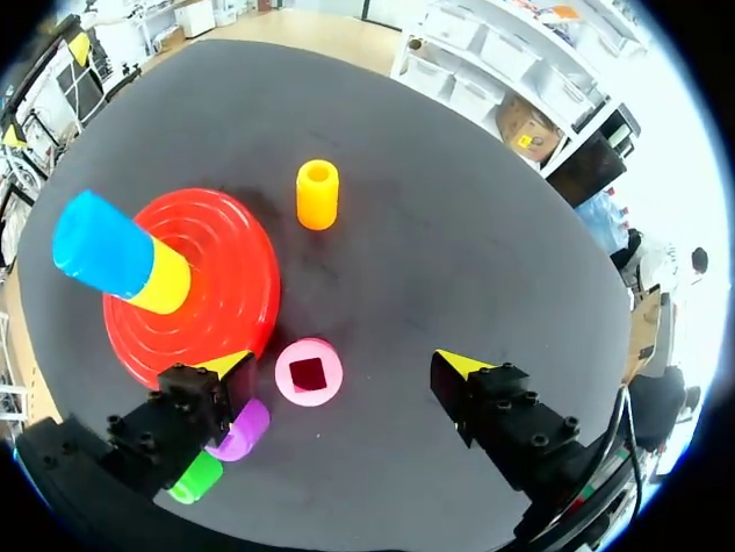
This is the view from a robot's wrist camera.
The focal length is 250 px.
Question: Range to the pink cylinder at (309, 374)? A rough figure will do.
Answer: 11cm

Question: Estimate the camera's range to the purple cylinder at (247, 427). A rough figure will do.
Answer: 11cm

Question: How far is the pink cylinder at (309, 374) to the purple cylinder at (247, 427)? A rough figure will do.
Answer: 5cm

